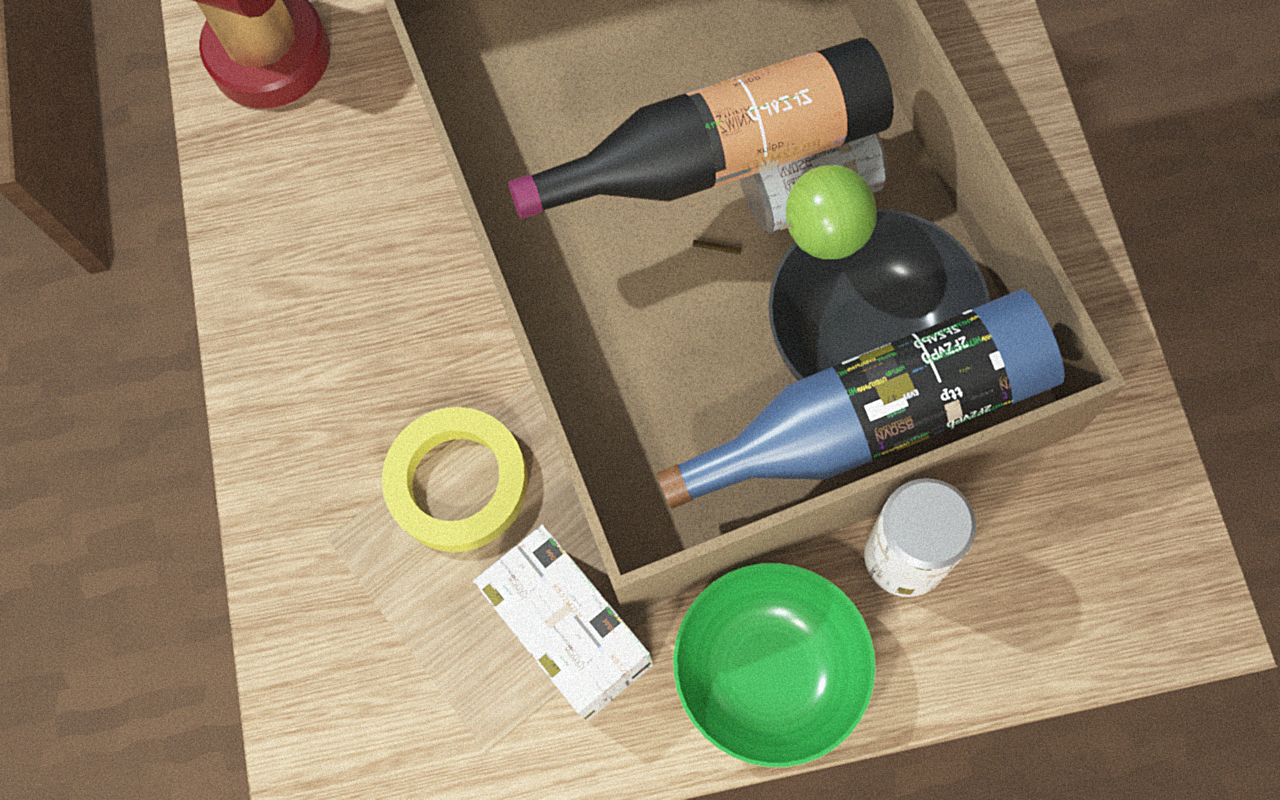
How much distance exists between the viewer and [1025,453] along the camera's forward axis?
3.484 feet

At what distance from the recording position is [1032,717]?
39.60 inches

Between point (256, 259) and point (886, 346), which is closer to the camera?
point (886, 346)

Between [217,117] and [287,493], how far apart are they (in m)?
0.37

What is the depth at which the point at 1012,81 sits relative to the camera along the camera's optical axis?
117.7cm

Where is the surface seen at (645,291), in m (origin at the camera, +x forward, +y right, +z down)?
(1.126, 0.005, -0.093)

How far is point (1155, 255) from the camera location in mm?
2050

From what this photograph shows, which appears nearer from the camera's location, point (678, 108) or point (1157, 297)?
point (678, 108)

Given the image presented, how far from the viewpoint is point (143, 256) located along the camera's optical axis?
7.004ft

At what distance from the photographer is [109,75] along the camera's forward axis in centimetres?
224.5

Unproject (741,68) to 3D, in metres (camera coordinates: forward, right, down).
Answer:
(1.189, 0.092, -0.299)

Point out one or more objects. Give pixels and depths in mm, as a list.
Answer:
- bowl (774, 665): 1023 mm
- box (564, 622): 968 mm

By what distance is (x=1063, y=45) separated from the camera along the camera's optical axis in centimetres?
217.3

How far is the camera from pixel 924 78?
1.09 meters

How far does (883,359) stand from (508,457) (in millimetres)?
312

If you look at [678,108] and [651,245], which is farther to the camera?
[651,245]

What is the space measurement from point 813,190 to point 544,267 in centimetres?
25.6

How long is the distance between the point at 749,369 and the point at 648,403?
0.09 m
